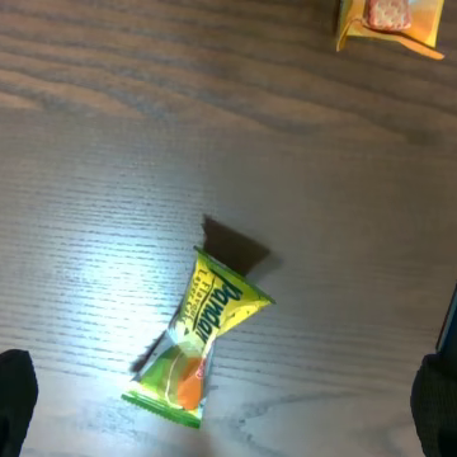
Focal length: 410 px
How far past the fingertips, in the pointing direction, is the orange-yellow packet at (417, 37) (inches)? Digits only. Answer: 6.6
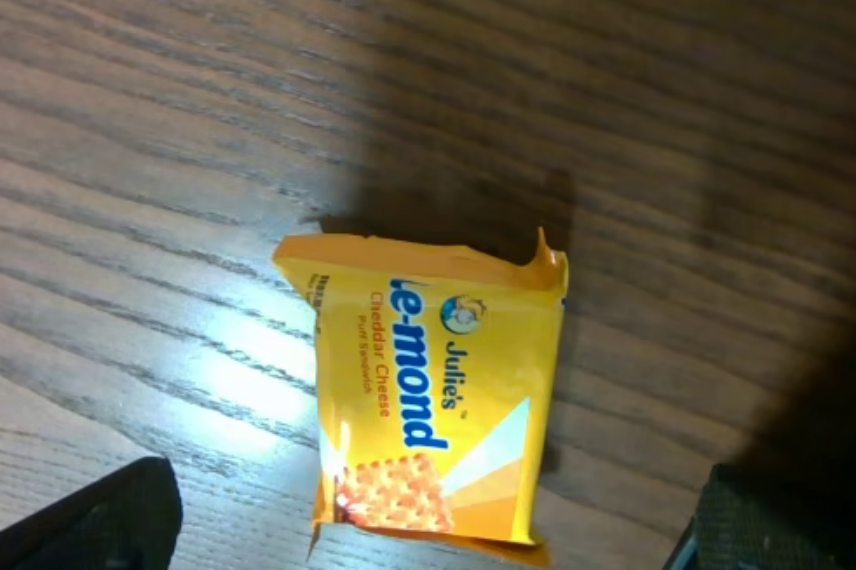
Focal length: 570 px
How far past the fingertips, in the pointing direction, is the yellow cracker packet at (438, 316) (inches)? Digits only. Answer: 1.0
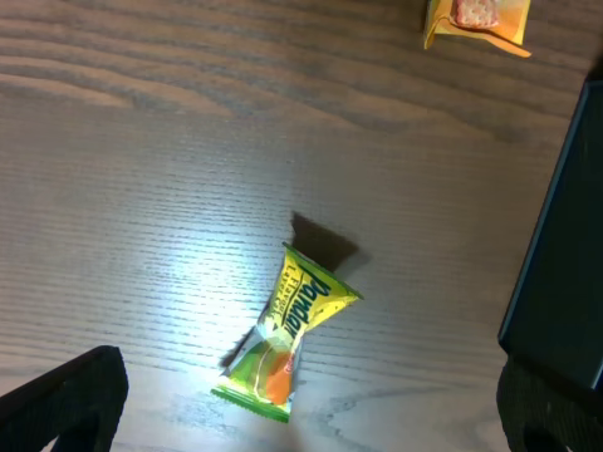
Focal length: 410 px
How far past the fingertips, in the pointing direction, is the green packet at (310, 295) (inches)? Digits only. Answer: 4.9
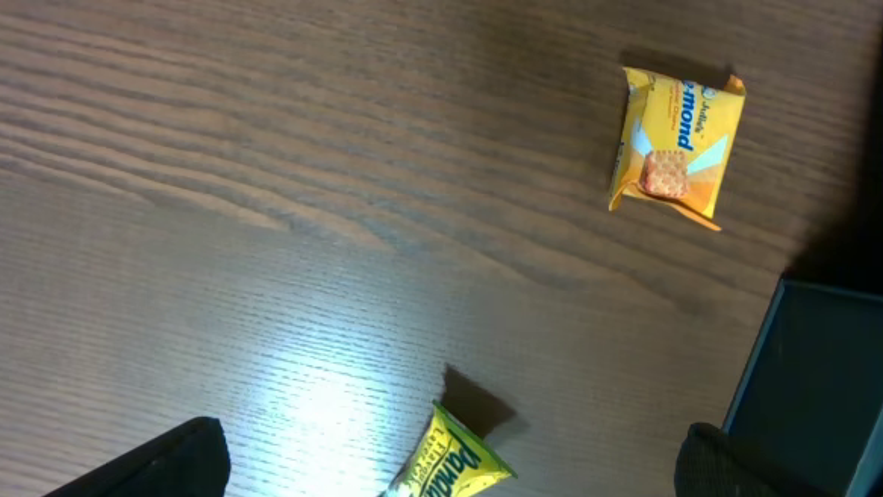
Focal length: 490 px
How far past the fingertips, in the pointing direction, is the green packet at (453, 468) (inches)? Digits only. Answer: 4.3
